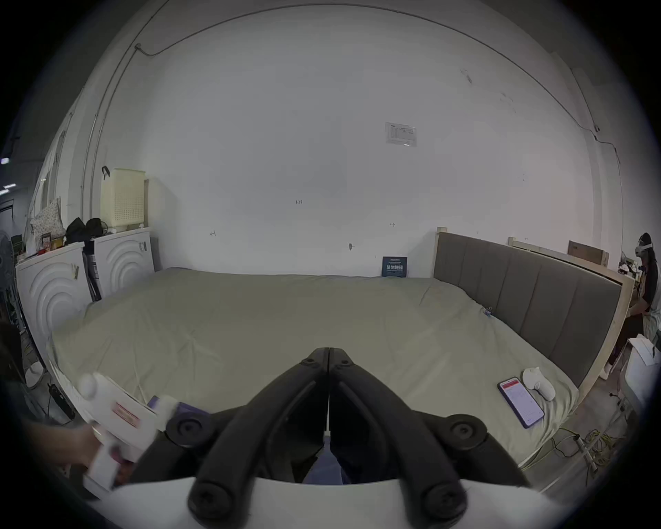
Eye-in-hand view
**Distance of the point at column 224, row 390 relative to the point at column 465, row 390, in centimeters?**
Estimated: 55.3 centimeters.

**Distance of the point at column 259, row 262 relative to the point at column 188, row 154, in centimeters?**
Estimated: 104.1 centimeters.

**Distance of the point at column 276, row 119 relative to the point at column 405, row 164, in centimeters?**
Estimated: 90.5 centimeters.

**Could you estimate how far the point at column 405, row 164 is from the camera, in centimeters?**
The point at column 405, row 164 sits about 111.9 centimeters away.

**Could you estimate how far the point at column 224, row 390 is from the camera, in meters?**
Depth: 0.338 meters.

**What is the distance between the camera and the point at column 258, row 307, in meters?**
About 0.742 meters.

